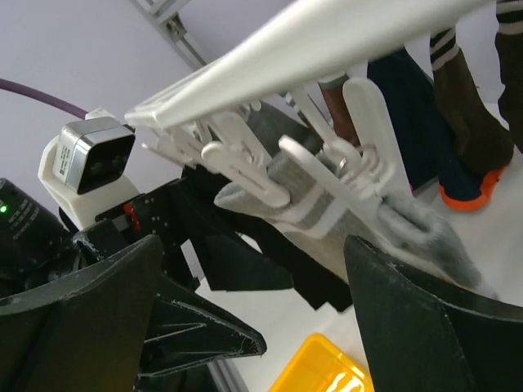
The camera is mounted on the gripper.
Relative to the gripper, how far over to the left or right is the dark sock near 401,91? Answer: 19.1 cm right, roughly.
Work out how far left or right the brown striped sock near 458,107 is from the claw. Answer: Something like 25.8 cm right.
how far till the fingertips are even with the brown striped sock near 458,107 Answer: About 27.2 cm, forward only.
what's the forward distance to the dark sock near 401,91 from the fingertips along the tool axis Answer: Roughly 30.2 cm ahead of the tips.
